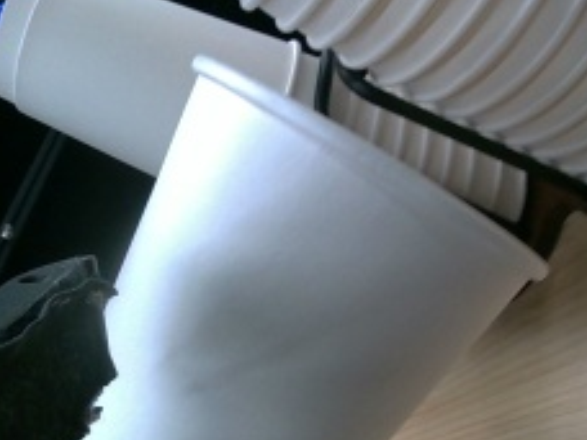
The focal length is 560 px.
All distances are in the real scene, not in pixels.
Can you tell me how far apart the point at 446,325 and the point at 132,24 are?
180mm

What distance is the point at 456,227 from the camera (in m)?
0.091

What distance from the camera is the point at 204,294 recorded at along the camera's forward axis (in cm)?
10.4

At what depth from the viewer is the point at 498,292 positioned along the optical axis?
0.326 ft

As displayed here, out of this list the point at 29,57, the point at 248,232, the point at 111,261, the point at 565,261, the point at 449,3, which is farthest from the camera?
the point at 111,261

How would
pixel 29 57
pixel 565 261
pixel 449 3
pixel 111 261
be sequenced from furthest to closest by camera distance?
pixel 111 261
pixel 565 261
pixel 29 57
pixel 449 3

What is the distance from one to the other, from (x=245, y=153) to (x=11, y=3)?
169mm

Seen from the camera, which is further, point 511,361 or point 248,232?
point 511,361

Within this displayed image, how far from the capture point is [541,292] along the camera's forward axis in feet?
0.822

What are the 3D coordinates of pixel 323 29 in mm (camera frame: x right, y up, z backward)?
(10, 60, -181)

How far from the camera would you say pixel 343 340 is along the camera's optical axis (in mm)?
99

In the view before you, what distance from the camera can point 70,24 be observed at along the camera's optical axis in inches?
8.62

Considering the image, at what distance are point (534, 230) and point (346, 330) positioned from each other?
18.6 cm

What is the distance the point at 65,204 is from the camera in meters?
1.220

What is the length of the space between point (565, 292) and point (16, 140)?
126.0 centimetres

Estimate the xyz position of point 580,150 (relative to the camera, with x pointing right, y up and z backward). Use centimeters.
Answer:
(10.7, 2.6, -20.3)

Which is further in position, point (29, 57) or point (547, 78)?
point (29, 57)

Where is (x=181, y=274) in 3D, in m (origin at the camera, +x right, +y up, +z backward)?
(-0.021, -0.010, -0.107)

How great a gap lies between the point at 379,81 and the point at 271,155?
117 mm

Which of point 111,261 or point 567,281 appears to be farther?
point 111,261

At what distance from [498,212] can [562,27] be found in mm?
104

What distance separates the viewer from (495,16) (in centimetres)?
16.5

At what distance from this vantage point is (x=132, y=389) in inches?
4.49
